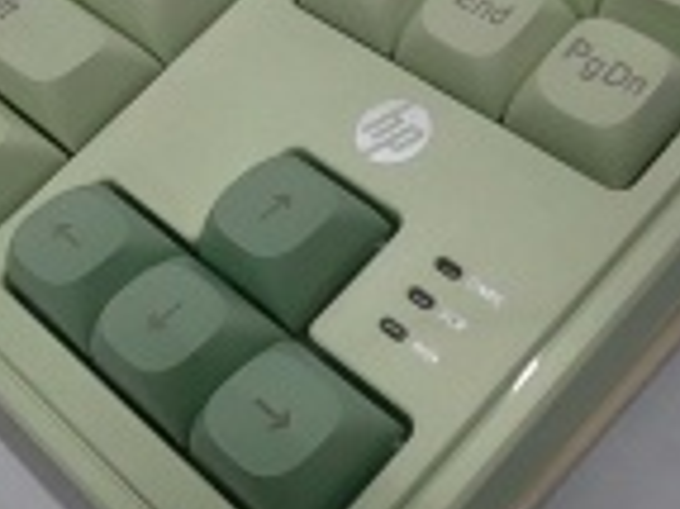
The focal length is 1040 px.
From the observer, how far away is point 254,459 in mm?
110

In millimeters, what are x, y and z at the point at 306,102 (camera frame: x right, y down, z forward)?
(-4, -20, 141)

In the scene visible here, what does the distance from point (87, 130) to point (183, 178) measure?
18 mm

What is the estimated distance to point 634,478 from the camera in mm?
130

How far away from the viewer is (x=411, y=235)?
126 mm

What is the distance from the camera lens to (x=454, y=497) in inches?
4.36

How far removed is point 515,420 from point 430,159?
0.036 metres

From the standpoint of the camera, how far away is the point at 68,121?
0.480ft

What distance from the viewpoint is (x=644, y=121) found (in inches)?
4.80

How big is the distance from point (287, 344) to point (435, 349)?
17 millimetres

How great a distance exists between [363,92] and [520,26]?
22 millimetres

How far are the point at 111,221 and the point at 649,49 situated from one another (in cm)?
6.9

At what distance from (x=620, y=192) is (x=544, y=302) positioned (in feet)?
0.055

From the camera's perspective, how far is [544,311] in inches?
4.62

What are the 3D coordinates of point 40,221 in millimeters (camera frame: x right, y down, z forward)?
(-38, -4, 132)

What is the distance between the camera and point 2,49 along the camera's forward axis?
0.150 m

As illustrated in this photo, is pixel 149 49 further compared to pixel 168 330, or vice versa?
pixel 149 49

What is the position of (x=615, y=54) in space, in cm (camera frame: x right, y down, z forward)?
(3.3, -2.4, 12.5)

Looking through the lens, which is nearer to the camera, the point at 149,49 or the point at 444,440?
the point at 444,440

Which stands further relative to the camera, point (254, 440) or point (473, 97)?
point (473, 97)

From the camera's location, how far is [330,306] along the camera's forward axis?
0.123 meters
